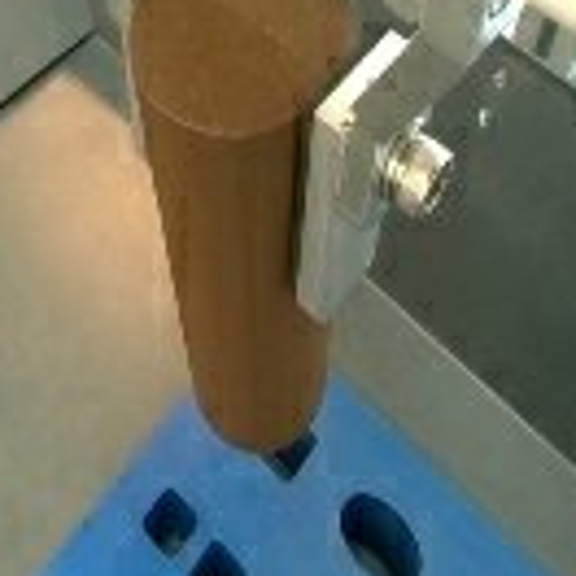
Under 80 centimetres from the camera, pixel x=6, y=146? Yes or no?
Yes
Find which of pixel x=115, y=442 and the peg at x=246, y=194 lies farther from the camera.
Pixel x=115, y=442 is farther.
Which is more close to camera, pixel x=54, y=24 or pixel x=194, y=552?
pixel x=194, y=552
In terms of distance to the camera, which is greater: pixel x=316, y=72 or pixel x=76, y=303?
Pixel x=76, y=303 is further away.
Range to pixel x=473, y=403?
Around 45.8 centimetres.
